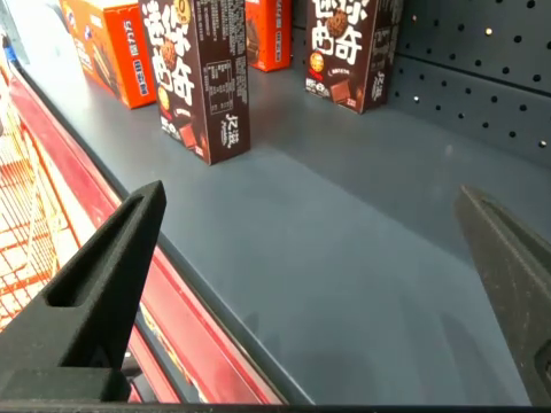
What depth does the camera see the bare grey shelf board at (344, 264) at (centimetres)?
About 25.6 cm.
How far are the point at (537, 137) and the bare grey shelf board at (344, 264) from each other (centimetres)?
About 25.5 cm.
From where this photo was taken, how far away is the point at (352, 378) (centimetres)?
About 19.3 cm.
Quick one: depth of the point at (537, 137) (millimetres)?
About 358 mm.
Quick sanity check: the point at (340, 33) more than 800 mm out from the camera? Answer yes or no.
No.
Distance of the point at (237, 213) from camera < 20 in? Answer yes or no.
Yes.
